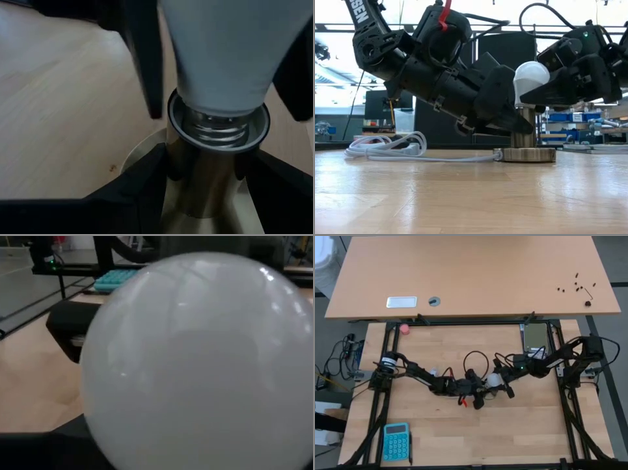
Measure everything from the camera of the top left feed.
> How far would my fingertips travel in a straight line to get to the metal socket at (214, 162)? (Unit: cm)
~3.0 centimetres
